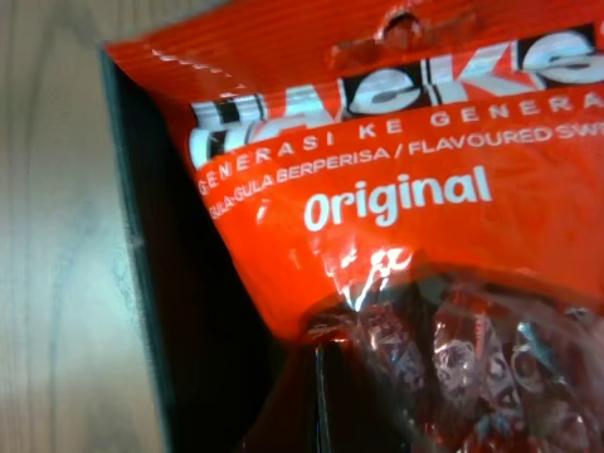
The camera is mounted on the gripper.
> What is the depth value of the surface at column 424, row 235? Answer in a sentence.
The camera sees the surface at column 424, row 235 at a depth of 8.0 cm.
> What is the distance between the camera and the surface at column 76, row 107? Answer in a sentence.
The image puts the surface at column 76, row 107 at a depth of 20.6 cm.
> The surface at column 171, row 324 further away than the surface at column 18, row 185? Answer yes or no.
No.
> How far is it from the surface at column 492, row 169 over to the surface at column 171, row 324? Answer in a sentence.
The real-world distance between the surface at column 492, row 169 and the surface at column 171, row 324 is approximately 7.4 cm.
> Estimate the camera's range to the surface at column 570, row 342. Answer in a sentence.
The distance between the lens and the surface at column 570, row 342 is 7.4 cm.
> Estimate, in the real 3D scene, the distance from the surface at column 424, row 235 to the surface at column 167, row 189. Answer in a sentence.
The distance from the surface at column 424, row 235 to the surface at column 167, row 189 is 6.1 cm.
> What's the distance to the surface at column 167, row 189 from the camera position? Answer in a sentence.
The range from the camera to the surface at column 167, row 189 is 10.0 cm.
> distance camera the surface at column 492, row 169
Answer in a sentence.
The surface at column 492, row 169 sits 7.9 cm from the camera.
